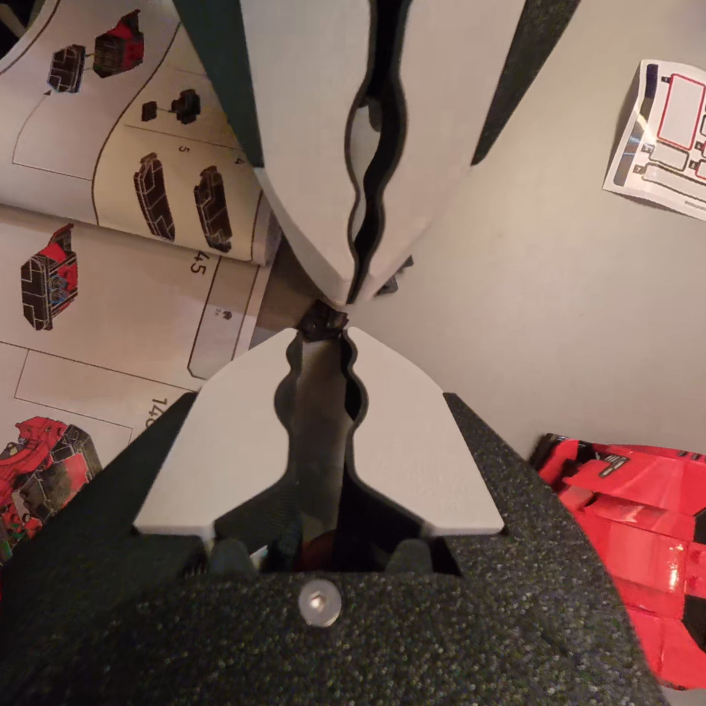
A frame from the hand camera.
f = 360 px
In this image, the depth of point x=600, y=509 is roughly 125 mm.
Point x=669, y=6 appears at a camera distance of 175 mm.
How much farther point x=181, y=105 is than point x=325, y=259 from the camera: 27 mm.
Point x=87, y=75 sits 136 mm from the camera.
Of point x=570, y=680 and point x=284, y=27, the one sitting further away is point x=284, y=27.
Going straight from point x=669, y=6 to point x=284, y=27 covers 207 mm.
